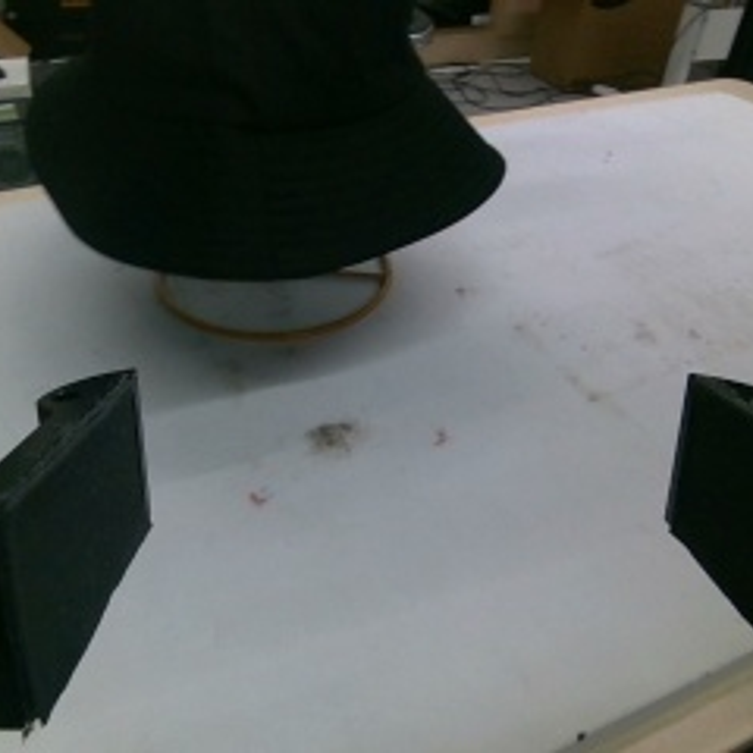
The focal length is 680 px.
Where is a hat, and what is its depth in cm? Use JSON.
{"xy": [255, 149], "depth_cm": 30.7}
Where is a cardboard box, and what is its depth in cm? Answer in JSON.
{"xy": [603, 42], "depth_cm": 251.3}
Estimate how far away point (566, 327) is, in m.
0.421
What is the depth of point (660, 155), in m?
0.625
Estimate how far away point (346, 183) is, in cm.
31.5
